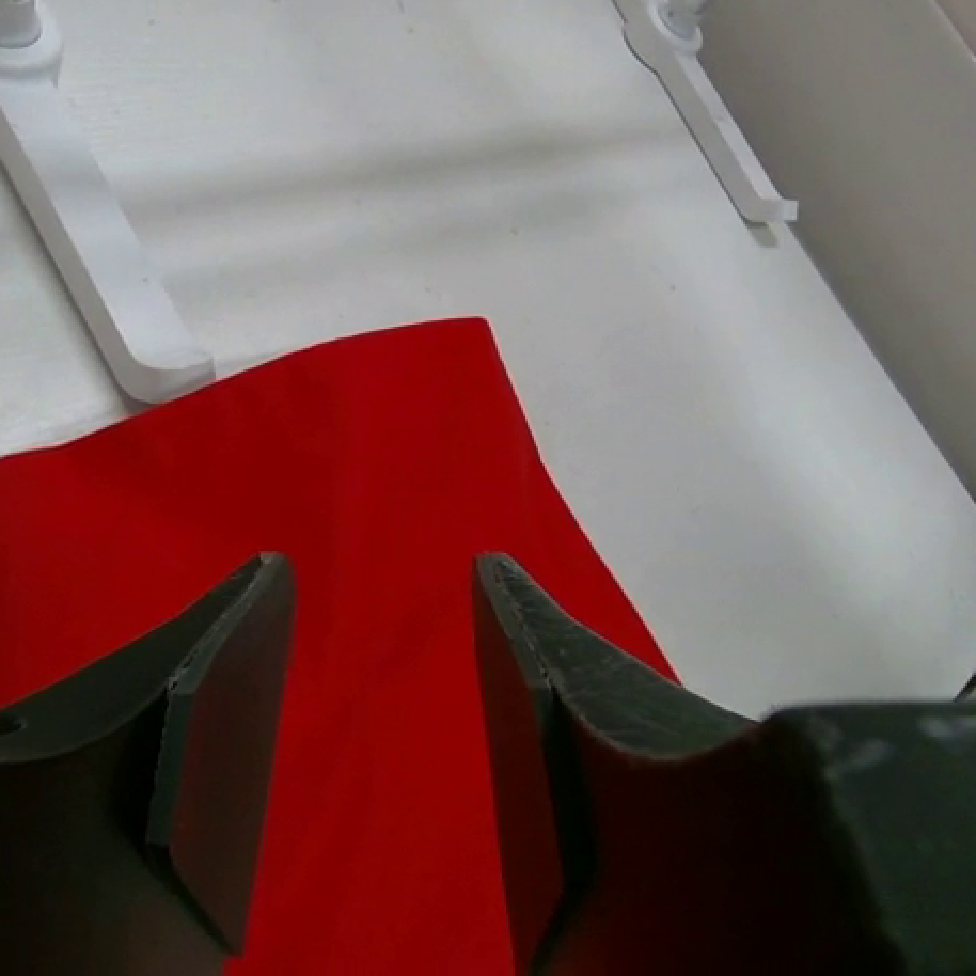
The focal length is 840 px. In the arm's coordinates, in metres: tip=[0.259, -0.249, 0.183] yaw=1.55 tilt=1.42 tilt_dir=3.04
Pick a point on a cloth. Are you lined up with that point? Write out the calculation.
Cloth: at (372, 458)
Going straight down, the gripper lands at: (166, 747)
Error right in the image: about 0.063 m
Error up in the image: about 0.115 m
Image right, in the arm's axes = (cos(yaw), sin(yaw)) = (cos(1.55), sin(1.55)) = (0.021, 1.000)
Image up, in the arm's axes = (-sin(yaw), cos(yaw)) = (-1.000, 0.021)
Move = error right * image right + error up * image up = 0.063 * (0.021, 1.000) + 0.115 * (-1.000, 0.021) = (-0.114, 0.065) m
New position = tip + move = (0.259, -0.249) + (-0.114, 0.065) = (0.145, -0.184) m
Length of the move = sqrt((-0.114)^2 + 0.065^2) = 0.131 m
Lined up (within 0.02 m)? 0.131 >= 0.02, so no
